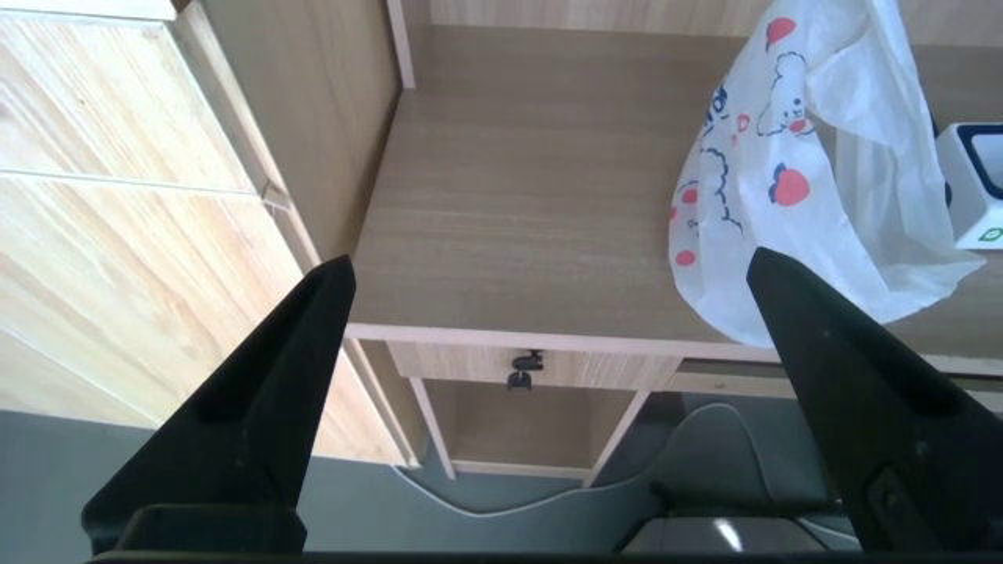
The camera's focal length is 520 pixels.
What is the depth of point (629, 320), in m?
0.456
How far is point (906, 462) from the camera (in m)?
0.080
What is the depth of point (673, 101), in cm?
62.9
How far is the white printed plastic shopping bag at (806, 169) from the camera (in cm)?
45.9
